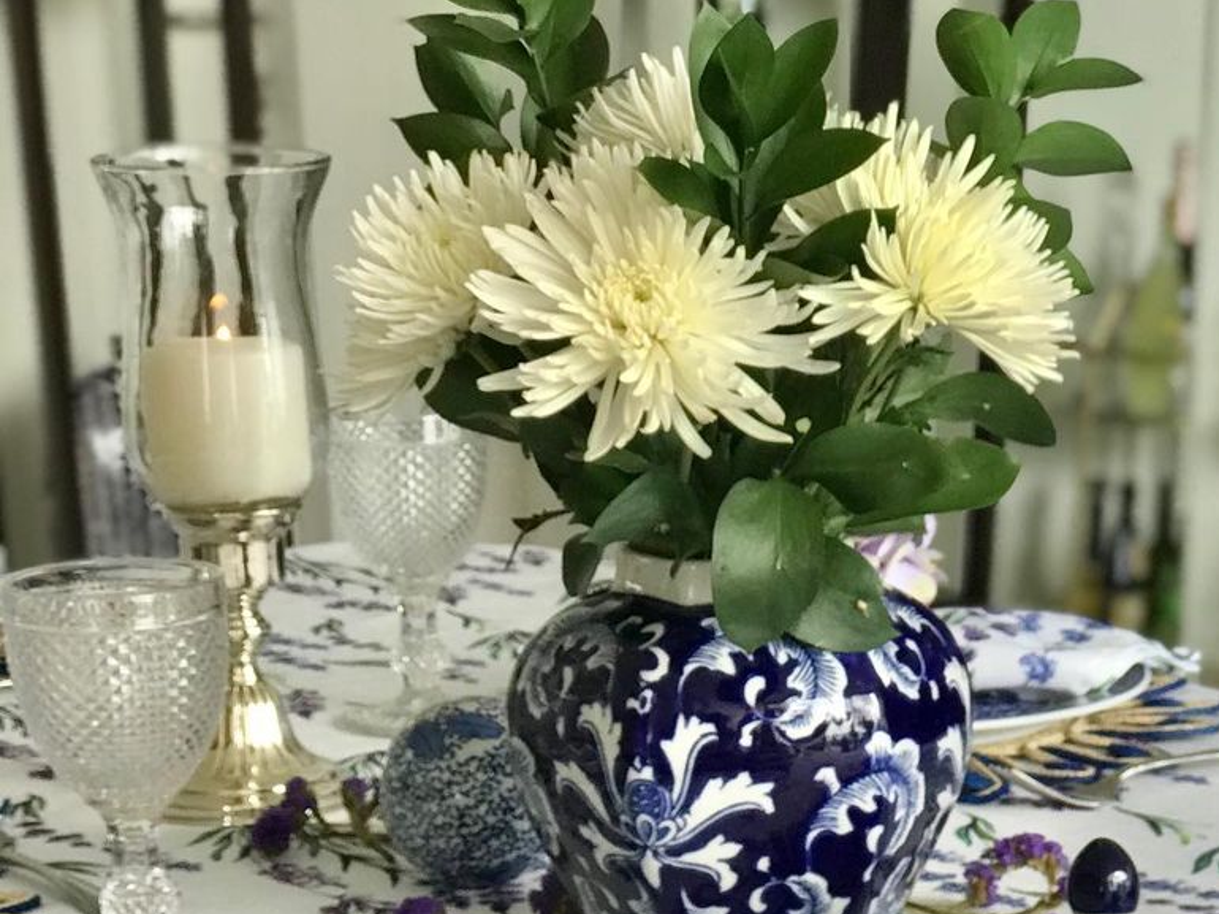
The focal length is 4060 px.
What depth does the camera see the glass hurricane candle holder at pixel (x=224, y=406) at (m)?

1.933 m

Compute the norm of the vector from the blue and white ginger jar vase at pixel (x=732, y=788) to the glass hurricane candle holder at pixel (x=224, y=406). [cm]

52.0 cm

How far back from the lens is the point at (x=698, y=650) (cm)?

151.9 cm

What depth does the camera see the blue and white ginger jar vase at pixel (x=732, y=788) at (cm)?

152.8 cm

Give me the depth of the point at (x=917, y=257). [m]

1.427 m

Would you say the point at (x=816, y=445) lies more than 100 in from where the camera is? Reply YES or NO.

NO

